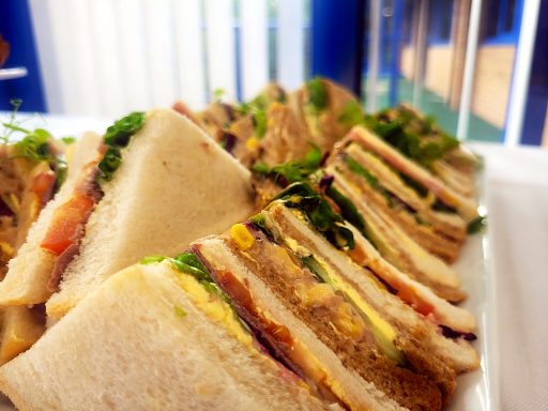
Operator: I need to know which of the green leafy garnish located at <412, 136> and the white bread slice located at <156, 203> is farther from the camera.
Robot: the green leafy garnish
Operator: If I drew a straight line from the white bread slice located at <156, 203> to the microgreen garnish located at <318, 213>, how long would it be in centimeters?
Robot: 7.2 cm
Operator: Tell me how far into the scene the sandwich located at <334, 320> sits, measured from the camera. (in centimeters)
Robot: 29.3 cm
